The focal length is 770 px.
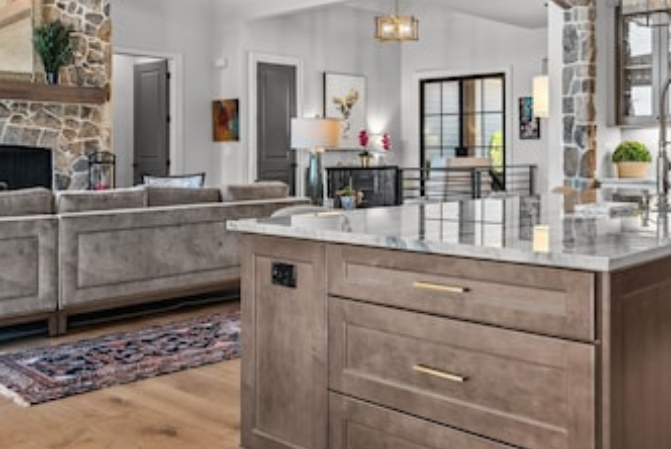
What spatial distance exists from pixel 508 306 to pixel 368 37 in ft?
34.0

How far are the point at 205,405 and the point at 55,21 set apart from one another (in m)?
6.11

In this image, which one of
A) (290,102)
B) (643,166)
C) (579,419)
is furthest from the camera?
(290,102)

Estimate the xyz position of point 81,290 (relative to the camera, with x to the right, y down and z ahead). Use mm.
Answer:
(-1513, 381, 4881)

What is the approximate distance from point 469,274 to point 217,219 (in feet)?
12.0

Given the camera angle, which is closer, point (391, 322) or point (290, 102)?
point (391, 322)

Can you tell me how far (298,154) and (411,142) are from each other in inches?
94.0

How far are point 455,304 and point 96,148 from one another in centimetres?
738

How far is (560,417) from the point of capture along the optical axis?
186 cm

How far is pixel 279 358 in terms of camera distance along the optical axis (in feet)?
8.52

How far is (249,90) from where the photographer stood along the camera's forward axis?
10063 mm

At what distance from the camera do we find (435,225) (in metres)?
2.45

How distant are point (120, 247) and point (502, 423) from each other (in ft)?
11.5

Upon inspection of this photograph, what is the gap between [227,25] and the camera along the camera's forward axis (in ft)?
33.3

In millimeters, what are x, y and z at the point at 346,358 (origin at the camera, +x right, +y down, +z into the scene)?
(39, 398, 2359)

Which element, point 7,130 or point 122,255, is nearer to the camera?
point 122,255

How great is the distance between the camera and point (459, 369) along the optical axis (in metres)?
2.06

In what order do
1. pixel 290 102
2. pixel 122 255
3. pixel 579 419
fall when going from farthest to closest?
pixel 290 102, pixel 122 255, pixel 579 419

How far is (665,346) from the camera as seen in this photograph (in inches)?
80.5

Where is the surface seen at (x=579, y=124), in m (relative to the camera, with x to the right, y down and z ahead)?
(2.10, -0.86, 6.39)

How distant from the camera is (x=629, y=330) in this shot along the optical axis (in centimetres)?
186

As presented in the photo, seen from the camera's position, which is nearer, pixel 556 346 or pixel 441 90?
pixel 556 346

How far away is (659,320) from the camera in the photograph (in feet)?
6.58
